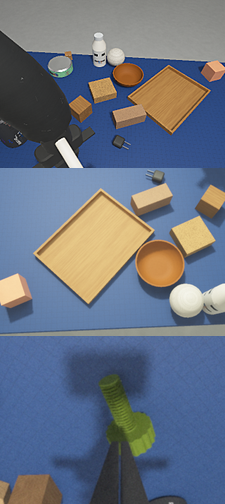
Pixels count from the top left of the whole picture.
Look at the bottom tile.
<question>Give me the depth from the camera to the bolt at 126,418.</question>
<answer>Maybe 15.1 centimeters.</answer>
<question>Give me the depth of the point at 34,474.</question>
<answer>Maybe 24.0 centimeters.</answer>
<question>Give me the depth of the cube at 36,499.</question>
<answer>Maybe 20.9 centimeters.</answer>
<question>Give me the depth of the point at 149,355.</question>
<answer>Maybe 14.7 centimeters.</answer>
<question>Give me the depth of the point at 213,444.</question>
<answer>Maybe 20.0 centimeters.</answer>
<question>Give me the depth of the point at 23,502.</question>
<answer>Maybe 20.8 centimeters.</answer>
